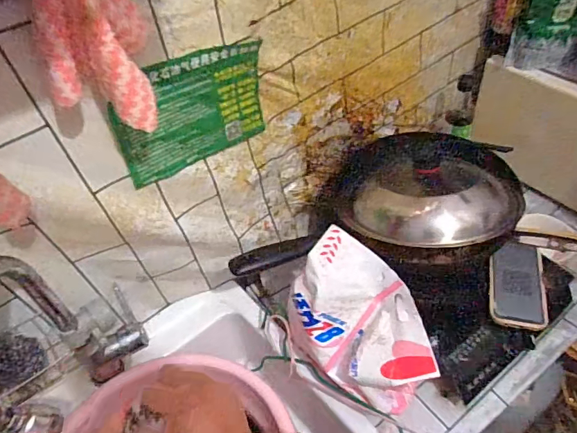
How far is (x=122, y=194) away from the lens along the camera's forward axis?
1.868 ft

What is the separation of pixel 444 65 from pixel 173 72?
1.860ft

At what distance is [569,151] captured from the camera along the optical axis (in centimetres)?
83.3

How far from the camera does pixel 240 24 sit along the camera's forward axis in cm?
55.3

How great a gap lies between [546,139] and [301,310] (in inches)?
24.60

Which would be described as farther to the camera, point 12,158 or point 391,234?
point 391,234

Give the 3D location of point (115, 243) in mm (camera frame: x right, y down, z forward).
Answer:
(-235, 37, 609)

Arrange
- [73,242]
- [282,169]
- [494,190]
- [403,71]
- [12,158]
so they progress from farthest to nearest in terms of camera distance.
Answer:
[403,71]
[282,169]
[494,190]
[73,242]
[12,158]

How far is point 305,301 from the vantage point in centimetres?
59.7

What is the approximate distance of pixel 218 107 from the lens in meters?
0.597

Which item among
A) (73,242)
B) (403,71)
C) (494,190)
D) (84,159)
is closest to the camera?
(84,159)

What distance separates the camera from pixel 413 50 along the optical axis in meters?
0.791

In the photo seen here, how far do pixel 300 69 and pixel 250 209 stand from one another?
22.8cm

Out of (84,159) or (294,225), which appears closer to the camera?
(84,159)

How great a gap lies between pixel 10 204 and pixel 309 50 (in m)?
0.430

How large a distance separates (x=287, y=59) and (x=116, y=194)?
0.296 meters

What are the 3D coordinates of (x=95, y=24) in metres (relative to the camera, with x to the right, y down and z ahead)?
(-0.170, -0.169, 0.400)

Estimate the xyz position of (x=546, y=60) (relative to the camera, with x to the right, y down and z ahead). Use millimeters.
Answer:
(473, -286, 805)

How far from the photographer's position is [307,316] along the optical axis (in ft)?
1.955

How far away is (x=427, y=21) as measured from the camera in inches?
30.65

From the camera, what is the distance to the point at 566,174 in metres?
0.850

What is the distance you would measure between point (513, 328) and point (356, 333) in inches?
9.96

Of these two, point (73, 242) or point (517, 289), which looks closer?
point (73, 242)
